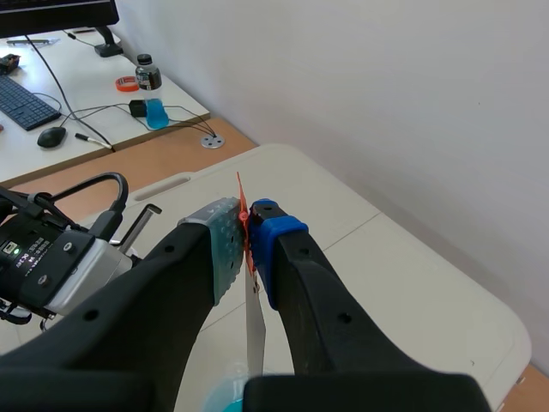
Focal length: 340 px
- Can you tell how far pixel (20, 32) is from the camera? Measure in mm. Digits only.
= 1117
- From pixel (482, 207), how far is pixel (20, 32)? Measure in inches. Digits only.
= 57.6
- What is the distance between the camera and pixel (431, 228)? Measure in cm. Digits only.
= 67.4
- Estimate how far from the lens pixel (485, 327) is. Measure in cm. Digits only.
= 43.4
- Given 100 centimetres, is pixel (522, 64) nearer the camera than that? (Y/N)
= Y.
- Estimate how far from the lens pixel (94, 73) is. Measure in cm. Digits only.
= 131.8
